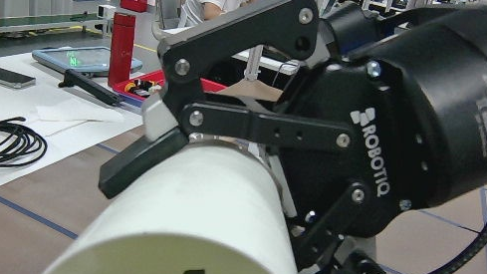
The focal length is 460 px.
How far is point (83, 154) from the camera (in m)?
0.837
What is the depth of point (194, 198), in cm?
13.6
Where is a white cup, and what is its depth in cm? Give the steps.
Location: (204, 209)
Edge pixels: (61, 255), (292, 255)
Apparent size = 292 − 61 = 231 px
Actual size ≈ 6.7 cm
Distance from the camera = focal length × actual size ÷ apparent size = 460 × 6.7 ÷ 231 = 13.3 cm
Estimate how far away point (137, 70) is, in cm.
153.4
